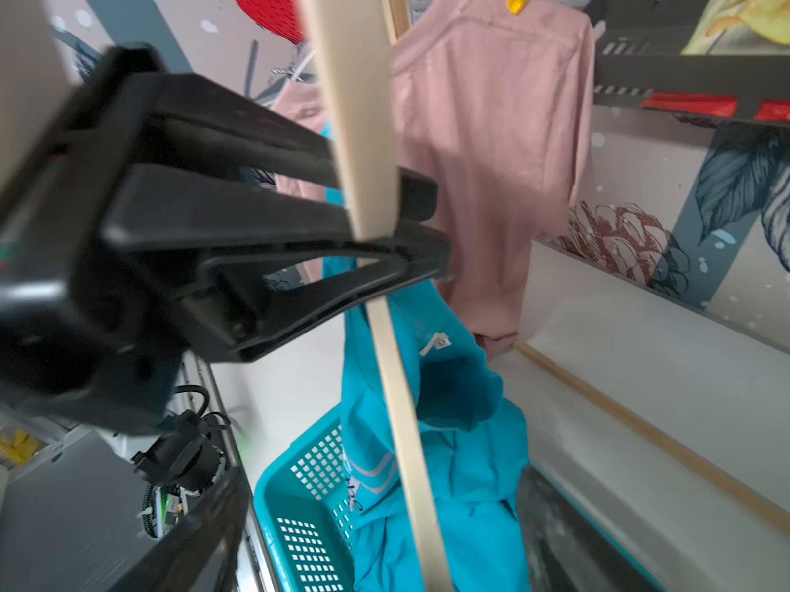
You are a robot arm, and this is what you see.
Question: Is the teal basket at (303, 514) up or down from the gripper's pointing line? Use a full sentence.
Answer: In gripper coordinates, pointing straight at the teal basket at (303, 514) requires the gripper to move down.

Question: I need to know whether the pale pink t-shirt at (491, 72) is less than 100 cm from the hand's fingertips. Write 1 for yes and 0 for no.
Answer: 1

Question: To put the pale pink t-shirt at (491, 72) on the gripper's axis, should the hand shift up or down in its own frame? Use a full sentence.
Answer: For pointing at the pale pink t-shirt at (491, 72), the required vertical shift in gripper coordinates is up.

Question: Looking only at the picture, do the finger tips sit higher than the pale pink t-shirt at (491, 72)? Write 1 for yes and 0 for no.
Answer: 0.

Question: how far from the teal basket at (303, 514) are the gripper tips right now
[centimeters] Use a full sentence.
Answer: The gap between the jaw tips and the teal basket at (303, 514) is about 41.4 cm.

